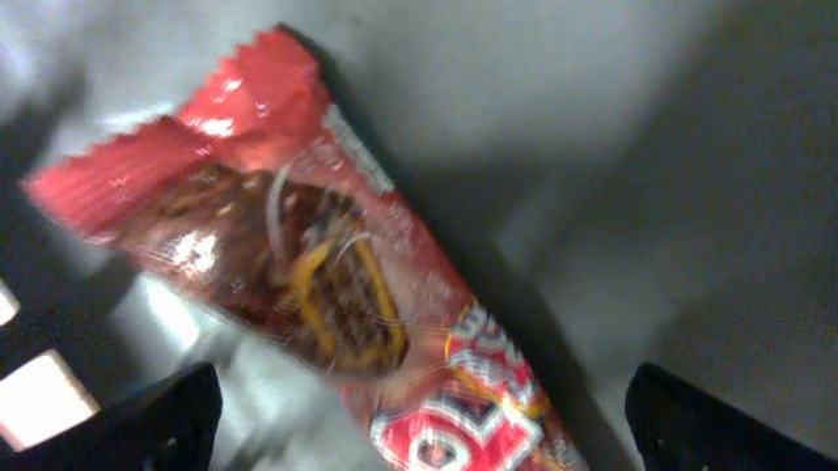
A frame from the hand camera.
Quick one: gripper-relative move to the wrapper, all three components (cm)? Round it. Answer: Left: 3 cm; up: 5 cm; back: 0 cm
